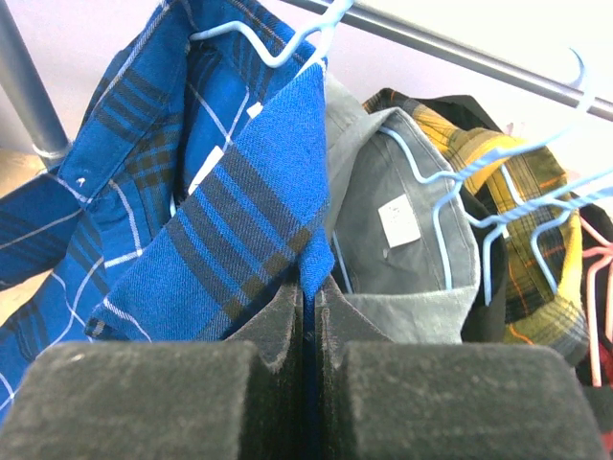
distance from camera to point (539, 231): 227mm.
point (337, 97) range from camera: 323mm.
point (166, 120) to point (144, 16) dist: 327mm.
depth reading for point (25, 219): 270mm.
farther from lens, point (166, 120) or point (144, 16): Point (144, 16).
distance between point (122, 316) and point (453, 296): 162mm.
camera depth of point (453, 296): 204mm.
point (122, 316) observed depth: 143mm.
